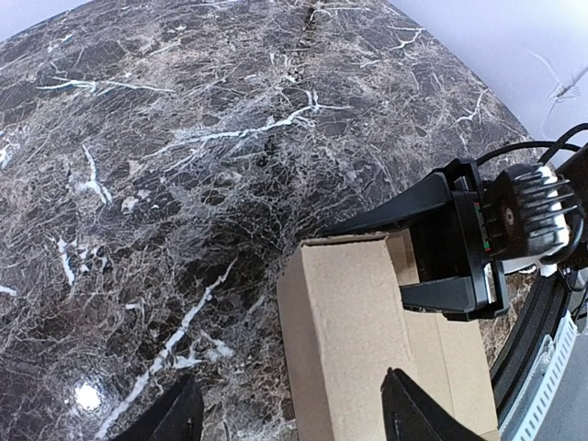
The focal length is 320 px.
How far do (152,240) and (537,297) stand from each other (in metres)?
0.428

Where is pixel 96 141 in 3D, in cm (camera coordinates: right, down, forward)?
(-17.5, -7.5, 24.9)

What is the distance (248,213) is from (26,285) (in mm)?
196

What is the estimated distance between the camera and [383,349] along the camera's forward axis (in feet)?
0.464

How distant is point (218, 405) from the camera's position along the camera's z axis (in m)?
0.191

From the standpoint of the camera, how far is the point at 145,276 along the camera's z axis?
0.216 meters

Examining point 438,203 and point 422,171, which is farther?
point 422,171

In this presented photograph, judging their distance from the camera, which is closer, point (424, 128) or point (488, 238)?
point (488, 238)

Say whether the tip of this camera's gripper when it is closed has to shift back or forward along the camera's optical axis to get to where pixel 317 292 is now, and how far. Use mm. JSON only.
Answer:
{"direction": "forward", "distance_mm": 55}

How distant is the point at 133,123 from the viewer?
0.265m

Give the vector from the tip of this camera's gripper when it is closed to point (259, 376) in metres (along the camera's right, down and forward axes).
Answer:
(-0.021, 0.056, 0.114)

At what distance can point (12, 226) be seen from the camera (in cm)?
19.8

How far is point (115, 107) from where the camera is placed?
0.879 feet

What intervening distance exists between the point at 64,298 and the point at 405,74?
1.584 feet

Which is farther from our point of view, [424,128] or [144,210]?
[424,128]

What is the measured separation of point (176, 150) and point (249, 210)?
87 mm

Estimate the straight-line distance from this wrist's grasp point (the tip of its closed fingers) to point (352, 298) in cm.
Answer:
6.6

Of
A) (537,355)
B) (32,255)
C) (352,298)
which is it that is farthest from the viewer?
(537,355)

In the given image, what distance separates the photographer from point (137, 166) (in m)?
0.249

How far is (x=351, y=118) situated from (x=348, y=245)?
217mm

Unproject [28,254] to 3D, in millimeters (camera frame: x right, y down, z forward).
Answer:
(-209, 26, 195)

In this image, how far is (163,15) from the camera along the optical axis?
0.345 m

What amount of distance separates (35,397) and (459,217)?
0.313 m

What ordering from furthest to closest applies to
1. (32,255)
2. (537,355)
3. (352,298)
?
(537,355) → (32,255) → (352,298)

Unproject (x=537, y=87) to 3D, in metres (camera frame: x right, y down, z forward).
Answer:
(0.494, -0.264, 0.445)

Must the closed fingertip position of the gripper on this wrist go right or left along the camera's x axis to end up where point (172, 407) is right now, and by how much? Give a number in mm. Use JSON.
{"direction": "left", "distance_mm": 32}

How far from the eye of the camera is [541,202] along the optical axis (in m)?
0.090
